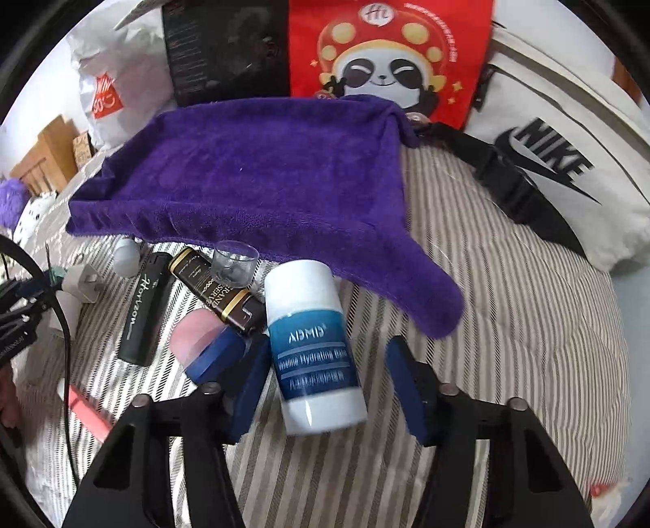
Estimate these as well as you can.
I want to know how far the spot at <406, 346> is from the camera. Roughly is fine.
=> 101 mm.
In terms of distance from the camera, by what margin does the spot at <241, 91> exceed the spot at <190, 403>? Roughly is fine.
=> 210 mm.
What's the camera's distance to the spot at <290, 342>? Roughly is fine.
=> 96 mm.
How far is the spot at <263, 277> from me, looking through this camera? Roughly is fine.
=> 150 mm.
